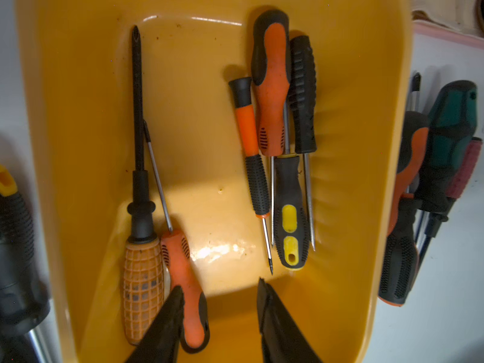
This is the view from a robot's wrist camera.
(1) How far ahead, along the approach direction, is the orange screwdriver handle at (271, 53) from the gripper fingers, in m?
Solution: 0.079 m
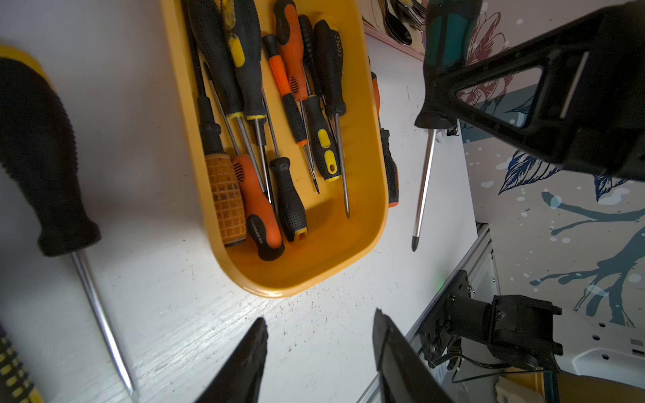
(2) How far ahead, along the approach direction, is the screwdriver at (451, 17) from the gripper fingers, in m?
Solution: 0.102 m
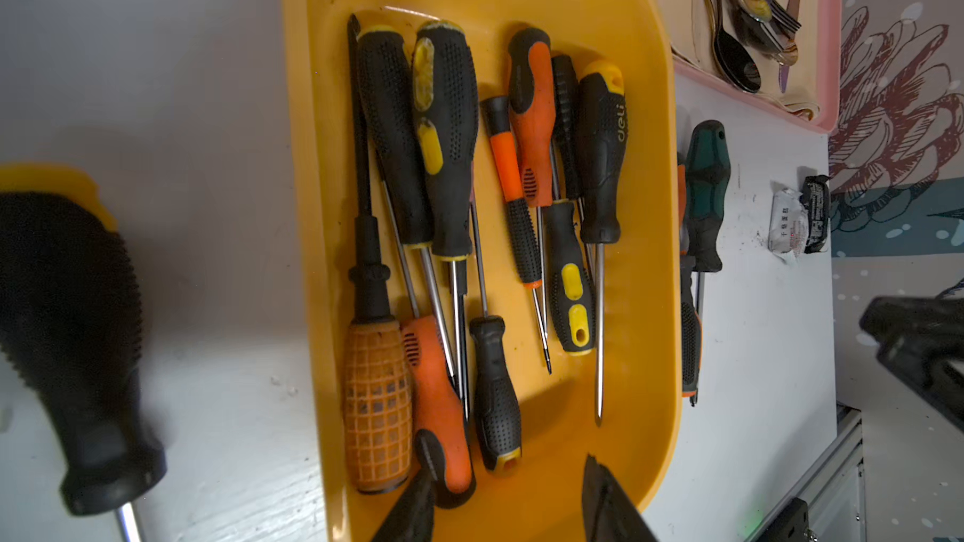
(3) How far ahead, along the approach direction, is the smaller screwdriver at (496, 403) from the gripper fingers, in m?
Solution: 0.068 m
